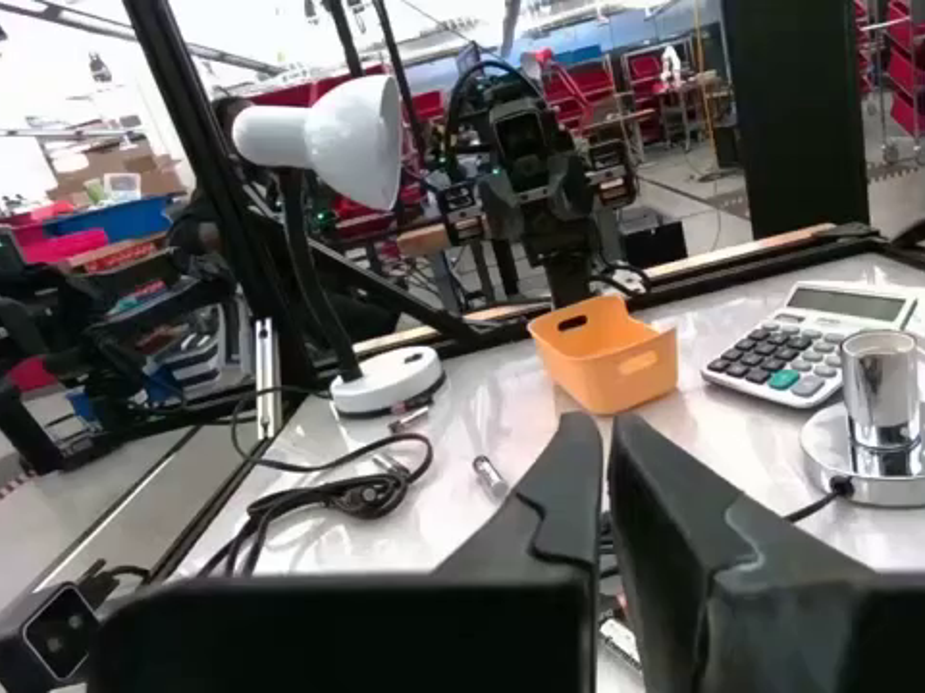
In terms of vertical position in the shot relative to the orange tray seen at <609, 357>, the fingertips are further down.
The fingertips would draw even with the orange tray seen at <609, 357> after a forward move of 14.8 inches.
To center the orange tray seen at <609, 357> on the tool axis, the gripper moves 1.4 inches to the right and 5.2 inches down.
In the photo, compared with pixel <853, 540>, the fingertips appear higher.
